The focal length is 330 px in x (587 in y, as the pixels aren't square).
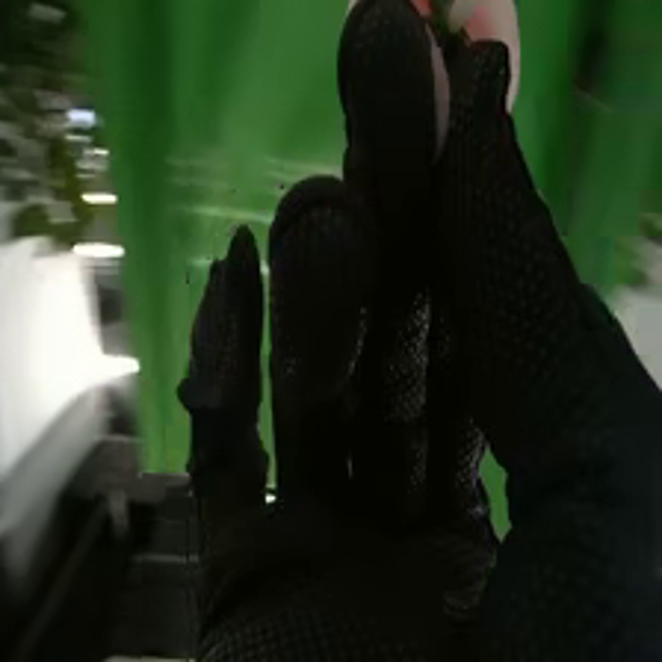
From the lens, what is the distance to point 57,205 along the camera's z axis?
2272 mm

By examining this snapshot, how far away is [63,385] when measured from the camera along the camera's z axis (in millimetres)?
2872

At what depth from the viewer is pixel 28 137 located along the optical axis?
2.17 meters

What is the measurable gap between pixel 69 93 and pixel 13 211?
1.996 feet

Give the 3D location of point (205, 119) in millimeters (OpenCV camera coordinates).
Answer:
(-412, -376, 1064)

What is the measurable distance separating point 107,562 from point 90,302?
1328mm

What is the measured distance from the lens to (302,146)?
3.608 ft

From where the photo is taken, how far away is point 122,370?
3.25 meters

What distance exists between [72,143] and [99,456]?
6.136 feet

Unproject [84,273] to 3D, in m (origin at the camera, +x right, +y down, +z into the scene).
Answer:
(-2.258, -0.281, 2.987)

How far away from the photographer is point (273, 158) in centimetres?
110.0

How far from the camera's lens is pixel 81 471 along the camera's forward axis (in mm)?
3076

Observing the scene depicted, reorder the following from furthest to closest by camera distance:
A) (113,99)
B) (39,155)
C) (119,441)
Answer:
(119,441), (39,155), (113,99)

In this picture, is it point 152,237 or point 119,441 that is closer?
point 152,237

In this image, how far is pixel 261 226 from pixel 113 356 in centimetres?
282.5

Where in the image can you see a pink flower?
(492,25)

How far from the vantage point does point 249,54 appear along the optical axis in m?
1.02

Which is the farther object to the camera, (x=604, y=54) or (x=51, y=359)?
(x=51, y=359)
